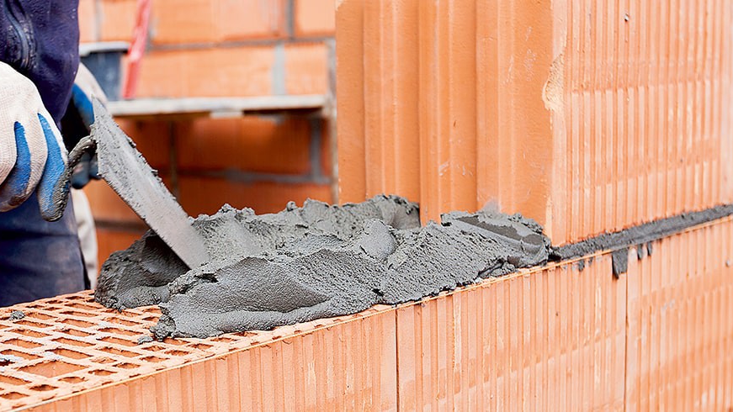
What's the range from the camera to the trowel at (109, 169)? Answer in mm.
1000 millimetres

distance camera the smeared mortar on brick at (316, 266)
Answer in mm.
1005 millimetres

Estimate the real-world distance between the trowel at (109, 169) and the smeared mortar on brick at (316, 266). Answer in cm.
16.1 centimetres

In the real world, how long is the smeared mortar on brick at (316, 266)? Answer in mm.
335 millimetres

